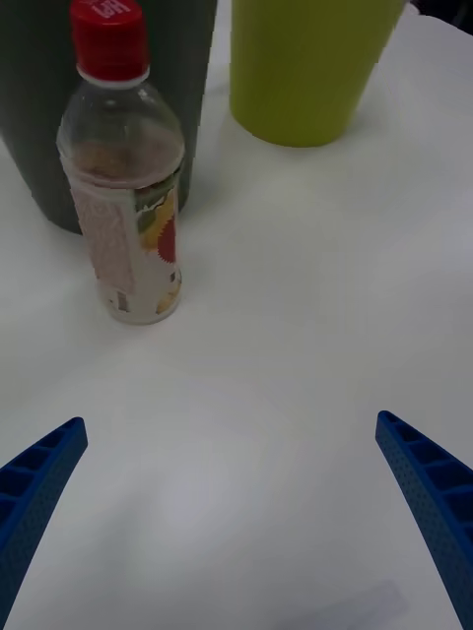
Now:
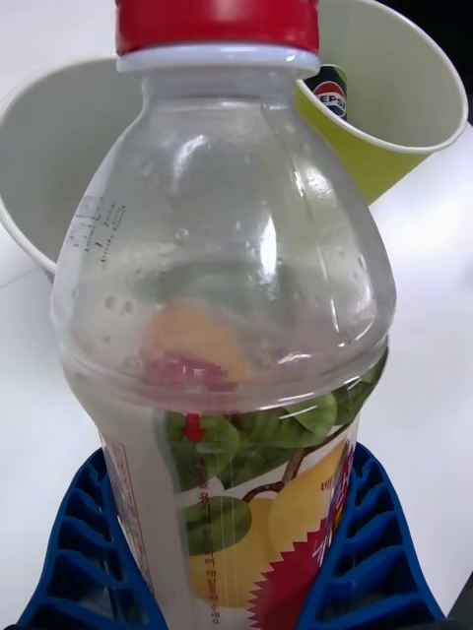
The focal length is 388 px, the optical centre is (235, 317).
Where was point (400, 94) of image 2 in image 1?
out of view
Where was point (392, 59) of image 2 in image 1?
out of view
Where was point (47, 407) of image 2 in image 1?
out of view
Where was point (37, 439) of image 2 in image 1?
out of view
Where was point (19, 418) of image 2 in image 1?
out of view
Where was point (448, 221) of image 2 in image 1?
out of view
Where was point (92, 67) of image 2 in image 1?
out of view
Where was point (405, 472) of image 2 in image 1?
out of view
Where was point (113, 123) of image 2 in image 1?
out of view
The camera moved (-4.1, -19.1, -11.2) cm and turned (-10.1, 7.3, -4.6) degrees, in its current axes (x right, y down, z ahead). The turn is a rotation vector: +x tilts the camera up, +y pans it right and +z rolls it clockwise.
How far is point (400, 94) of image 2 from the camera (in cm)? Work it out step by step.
Same point in image 1: out of view, so can't triangulate
Depth ≈ 44.7 cm
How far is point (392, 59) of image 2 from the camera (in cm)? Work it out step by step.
Same point in image 1: out of view, so can't triangulate
Depth ≈ 43.8 cm
